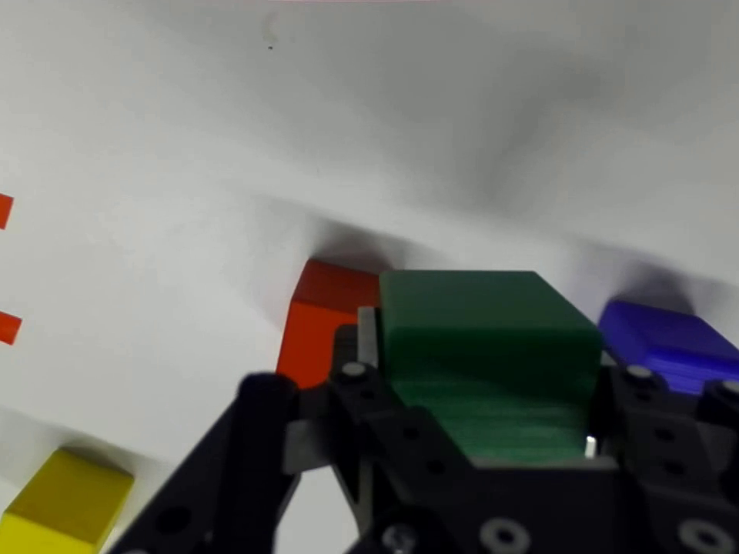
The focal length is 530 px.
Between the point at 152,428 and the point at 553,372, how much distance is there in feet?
0.832

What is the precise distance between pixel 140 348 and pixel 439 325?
21.2cm

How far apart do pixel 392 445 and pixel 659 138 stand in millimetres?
214

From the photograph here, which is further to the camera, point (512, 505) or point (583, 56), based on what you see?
point (583, 56)

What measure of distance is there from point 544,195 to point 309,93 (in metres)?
0.118

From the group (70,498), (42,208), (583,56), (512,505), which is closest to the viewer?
(512,505)

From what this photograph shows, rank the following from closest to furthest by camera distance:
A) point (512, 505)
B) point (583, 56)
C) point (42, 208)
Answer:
point (512, 505), point (583, 56), point (42, 208)

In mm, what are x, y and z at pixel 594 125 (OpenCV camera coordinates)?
(100, -67, 237)

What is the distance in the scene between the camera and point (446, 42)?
0.224 m

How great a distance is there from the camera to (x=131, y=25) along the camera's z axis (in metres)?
0.224

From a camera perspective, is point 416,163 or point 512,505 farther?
point 416,163

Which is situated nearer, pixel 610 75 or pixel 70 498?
pixel 610 75

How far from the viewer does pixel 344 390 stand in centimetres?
11.7

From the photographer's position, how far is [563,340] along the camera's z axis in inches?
5.09

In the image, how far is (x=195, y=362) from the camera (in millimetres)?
288

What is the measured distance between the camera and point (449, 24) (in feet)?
0.727

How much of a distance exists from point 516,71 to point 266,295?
0.158 meters

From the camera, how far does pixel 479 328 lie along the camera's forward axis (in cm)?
13.0

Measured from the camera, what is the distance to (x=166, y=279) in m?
0.269

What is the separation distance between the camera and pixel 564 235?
0.257 m

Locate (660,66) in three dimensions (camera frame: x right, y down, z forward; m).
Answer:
(0.124, -0.090, 0.227)

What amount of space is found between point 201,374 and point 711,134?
0.278 metres

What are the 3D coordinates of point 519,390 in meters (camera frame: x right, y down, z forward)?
(0.038, 0.029, 0.134)
